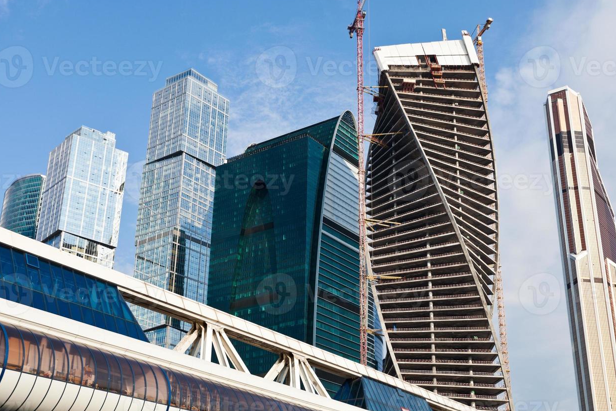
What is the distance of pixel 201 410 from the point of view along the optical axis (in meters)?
47.7

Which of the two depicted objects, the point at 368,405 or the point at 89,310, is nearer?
the point at 89,310

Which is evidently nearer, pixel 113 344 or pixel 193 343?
pixel 113 344

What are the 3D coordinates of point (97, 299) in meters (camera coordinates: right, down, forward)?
(-14.17, 6.32, 49.38)

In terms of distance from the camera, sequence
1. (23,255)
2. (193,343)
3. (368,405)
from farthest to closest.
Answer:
(368,405), (193,343), (23,255)

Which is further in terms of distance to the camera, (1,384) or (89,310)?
(89,310)

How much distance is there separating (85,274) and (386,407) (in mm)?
37861

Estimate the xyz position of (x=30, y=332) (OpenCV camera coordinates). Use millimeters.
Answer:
(-15097, 6880, 39893)

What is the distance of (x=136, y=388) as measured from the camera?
43678mm

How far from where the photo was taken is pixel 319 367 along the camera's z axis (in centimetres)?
7039

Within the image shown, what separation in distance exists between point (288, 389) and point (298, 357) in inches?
309

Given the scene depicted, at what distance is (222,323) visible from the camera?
5975 cm

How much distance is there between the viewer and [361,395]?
72.8m

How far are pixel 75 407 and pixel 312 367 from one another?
33.6 m

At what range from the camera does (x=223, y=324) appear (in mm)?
59778

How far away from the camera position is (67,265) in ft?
158

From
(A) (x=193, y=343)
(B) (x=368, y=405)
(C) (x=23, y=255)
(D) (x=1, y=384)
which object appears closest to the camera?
(D) (x=1, y=384)

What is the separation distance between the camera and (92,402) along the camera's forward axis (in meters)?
41.1

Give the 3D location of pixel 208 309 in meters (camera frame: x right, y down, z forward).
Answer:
(-8.02, 8.34, 58.89)

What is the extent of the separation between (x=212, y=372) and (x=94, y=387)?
12396 mm

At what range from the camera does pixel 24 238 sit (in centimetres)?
4653

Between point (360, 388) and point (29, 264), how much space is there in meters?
39.0

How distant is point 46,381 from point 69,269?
35.8 ft
